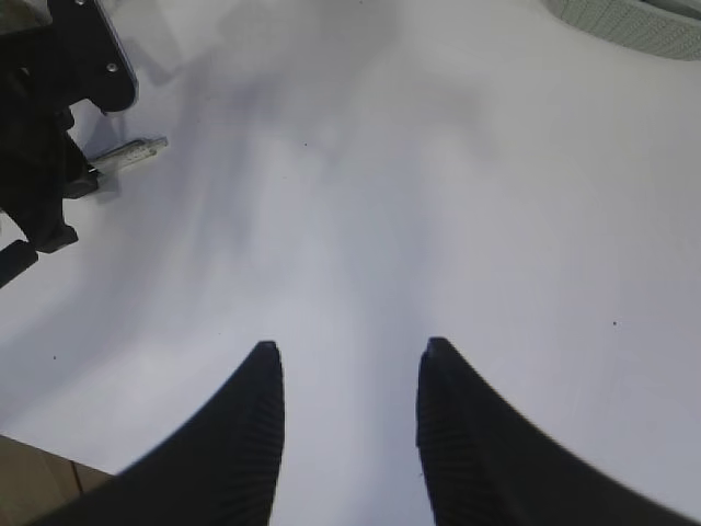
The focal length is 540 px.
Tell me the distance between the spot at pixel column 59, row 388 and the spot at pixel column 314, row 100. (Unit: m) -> 0.291 m or so.
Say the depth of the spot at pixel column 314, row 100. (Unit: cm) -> I'd estimate 39.2 cm.
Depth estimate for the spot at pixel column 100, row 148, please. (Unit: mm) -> It's roughly 415 mm from the lens.
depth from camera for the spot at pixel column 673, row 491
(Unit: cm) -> About 34.7 cm.
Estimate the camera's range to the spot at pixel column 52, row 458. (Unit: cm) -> 41.3 cm.
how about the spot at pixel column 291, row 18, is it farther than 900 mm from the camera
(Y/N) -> N.
